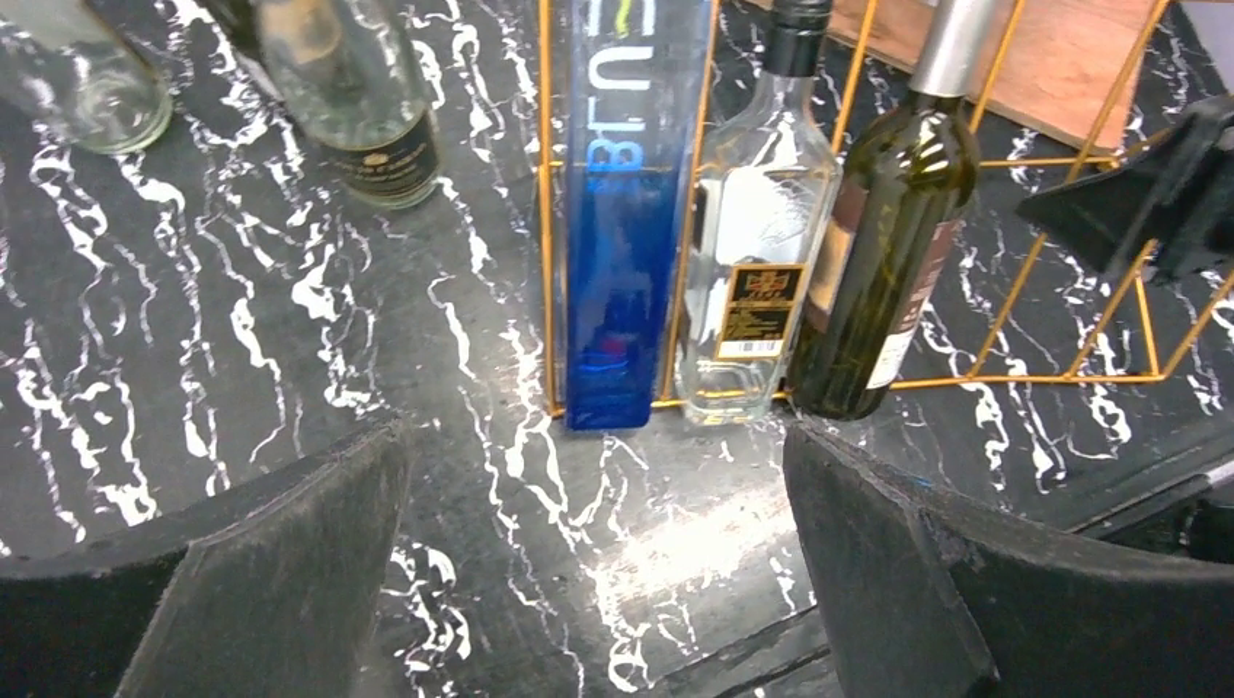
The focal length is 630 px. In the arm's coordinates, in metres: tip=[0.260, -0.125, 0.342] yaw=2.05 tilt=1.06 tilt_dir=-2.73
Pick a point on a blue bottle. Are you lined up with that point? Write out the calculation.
Blue bottle: pixel (641, 39)
Going straight down, the gripper lands at: (549, 456)
Error right in the image ≈ 0.029 m
Error up in the image ≈ 0.172 m
Image right, in the arm's axes = (cos(yaw), sin(yaw)) = (cos(2.05), sin(2.05)) = (-0.461, 0.887)
Image up, in the arm's axes = (-sin(yaw), cos(yaw)) = (-0.887, -0.461)
Move = error right * image right + error up * image up = 0.029 * (-0.461, 0.887) + 0.172 * (-0.887, -0.461) = (-0.166, -0.054) m
Goal = tip + move = (0.260, -0.125) + (-0.166, -0.054) = (0.094, -0.179) m
Distance to move = sqrt((-0.166)^2 + (-0.054)^2) = 0.175 m
Lined up (within 0.02 m)? 0.175 >= 0.02, so no
